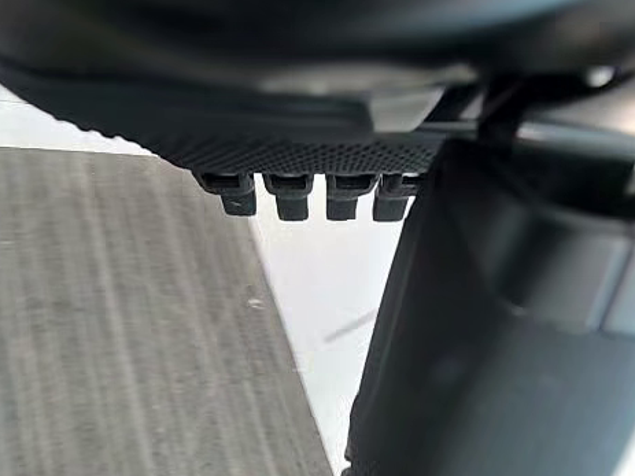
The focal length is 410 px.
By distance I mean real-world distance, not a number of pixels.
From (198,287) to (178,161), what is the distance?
63.6cm

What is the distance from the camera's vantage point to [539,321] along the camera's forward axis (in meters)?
0.04

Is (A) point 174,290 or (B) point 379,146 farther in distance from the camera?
(A) point 174,290

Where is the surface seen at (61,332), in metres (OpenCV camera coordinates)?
(-0.348, 0.128, 0.544)

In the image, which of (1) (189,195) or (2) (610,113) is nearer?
(2) (610,113)

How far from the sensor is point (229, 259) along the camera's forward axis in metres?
0.74

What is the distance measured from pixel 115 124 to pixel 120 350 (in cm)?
59.5

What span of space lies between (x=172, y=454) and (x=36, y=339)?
236 millimetres

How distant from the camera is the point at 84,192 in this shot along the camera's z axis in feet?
2.17

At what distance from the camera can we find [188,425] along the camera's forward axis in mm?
566

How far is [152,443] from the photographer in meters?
0.53

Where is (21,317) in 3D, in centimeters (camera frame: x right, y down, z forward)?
(-38.9, 10.5, 52.9)

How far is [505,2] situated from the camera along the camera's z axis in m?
0.04

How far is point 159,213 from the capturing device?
0.71 meters

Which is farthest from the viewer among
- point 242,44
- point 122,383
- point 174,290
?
point 174,290

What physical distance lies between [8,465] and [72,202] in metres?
0.38

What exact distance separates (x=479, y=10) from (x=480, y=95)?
0.01 metres

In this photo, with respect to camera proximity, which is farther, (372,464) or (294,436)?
(294,436)

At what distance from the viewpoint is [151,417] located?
54.7cm

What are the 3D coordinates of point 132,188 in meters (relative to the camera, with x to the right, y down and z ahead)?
(-0.315, -0.083, 0.710)

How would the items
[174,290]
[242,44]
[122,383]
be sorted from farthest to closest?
1. [174,290]
2. [122,383]
3. [242,44]

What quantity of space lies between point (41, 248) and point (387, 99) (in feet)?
2.19

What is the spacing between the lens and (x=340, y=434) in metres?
0.63
